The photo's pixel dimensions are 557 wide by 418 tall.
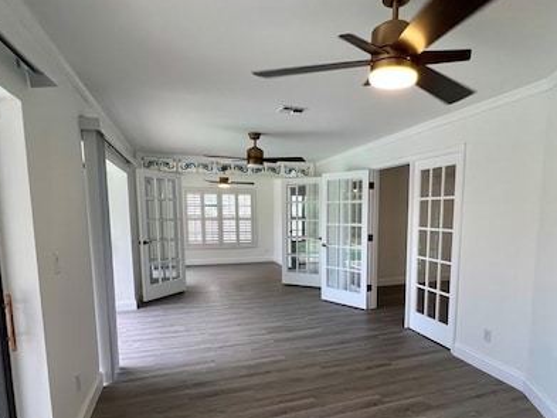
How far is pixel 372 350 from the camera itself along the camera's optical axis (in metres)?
3.62

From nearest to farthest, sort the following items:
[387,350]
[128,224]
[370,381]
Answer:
[370,381], [387,350], [128,224]

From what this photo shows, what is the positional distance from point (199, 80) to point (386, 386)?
9.16ft

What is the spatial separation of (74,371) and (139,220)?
3.71 meters

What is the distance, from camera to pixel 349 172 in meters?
5.56

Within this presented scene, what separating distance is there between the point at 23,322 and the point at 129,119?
2950 mm

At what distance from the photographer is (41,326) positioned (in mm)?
1965

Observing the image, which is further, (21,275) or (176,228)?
(176,228)

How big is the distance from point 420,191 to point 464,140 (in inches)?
33.0

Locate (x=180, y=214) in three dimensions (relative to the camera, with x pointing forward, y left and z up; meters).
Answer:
(6.90, 1.63, -0.16)

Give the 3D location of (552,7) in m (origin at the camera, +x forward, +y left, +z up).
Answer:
(1.73, -1.29, 0.93)

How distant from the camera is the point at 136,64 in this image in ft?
9.19

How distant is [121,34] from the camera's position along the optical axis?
235 centimetres

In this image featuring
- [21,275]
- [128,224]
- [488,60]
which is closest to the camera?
[21,275]

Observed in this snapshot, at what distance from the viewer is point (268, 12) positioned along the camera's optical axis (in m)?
1.98

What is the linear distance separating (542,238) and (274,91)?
235 cm

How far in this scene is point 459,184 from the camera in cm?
348

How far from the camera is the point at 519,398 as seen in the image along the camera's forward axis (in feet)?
8.18

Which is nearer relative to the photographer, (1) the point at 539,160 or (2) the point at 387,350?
(1) the point at 539,160

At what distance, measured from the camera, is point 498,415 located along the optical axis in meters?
2.29

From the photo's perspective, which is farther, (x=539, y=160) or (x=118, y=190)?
(x=118, y=190)

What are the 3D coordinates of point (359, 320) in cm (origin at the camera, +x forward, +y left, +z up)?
(466, -107, -147)

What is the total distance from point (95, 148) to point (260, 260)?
7.38m
